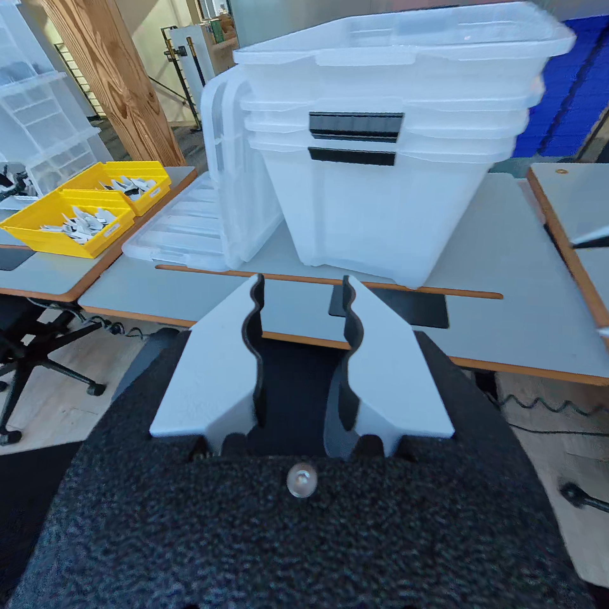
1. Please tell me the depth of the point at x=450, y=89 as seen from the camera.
It's about 295 mm away.
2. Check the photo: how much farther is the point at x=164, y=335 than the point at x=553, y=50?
Approximately 468 mm.
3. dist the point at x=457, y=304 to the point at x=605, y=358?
245 mm or so.
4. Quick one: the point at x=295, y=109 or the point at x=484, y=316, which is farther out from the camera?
The point at x=484, y=316 is further.
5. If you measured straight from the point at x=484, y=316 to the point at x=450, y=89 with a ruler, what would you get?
Best guess: 420 mm.
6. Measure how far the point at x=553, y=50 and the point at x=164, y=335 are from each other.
About 859 mm apart.
